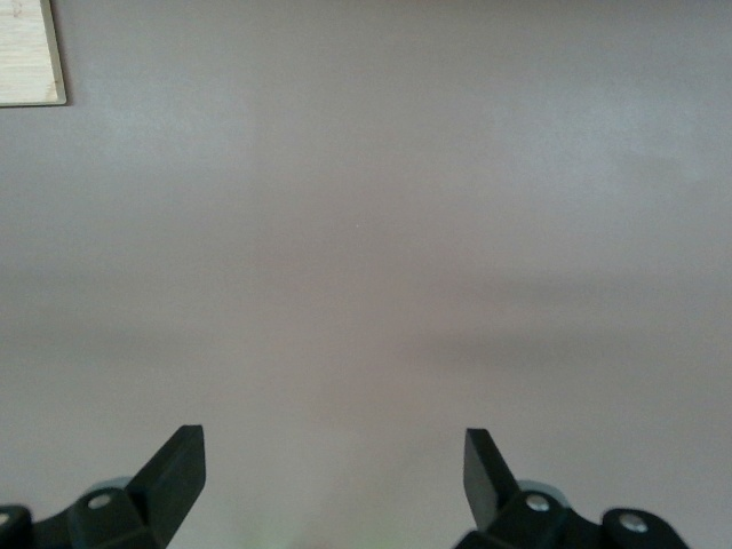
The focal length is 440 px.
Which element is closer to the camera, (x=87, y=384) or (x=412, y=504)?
(x=87, y=384)

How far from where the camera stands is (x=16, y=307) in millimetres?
569

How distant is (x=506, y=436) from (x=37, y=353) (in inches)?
25.82

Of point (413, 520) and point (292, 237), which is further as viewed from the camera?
point (413, 520)

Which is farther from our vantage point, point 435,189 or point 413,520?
point 413,520

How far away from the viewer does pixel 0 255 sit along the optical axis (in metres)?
0.555

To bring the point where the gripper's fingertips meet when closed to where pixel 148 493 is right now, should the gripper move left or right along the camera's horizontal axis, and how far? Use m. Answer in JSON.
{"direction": "left", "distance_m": 0.047}

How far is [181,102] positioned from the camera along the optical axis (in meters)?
0.527

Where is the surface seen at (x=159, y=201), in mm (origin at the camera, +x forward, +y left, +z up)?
(550, 261, 93)

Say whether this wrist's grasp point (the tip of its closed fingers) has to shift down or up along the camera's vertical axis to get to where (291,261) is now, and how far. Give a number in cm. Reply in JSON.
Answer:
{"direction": "up", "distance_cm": 7.9}

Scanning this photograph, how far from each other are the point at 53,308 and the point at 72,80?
28.5 cm

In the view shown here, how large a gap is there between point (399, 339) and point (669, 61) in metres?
0.485

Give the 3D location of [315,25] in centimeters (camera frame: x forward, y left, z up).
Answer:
(51.6, 6.3, 29.4)

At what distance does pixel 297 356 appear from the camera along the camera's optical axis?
601 mm

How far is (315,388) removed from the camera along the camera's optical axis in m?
0.611

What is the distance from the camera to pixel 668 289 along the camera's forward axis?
1.980 feet

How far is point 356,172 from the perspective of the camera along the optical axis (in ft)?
1.815

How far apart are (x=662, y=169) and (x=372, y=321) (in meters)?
0.427

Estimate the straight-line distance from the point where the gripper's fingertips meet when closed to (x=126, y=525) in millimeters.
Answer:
80

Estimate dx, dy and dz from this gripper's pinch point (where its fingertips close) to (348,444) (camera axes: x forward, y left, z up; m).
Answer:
(0.468, 0.019, -0.181)

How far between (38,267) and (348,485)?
51.2 centimetres

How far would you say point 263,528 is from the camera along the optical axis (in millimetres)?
655

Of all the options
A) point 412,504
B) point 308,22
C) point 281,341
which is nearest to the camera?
point 308,22

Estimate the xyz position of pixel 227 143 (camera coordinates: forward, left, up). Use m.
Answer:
(0.539, 0.173, 0.162)

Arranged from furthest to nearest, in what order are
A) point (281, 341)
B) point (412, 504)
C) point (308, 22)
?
point (412, 504) → point (281, 341) → point (308, 22)

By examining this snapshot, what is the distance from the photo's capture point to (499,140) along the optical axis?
1.813 ft

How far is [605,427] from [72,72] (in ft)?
2.768
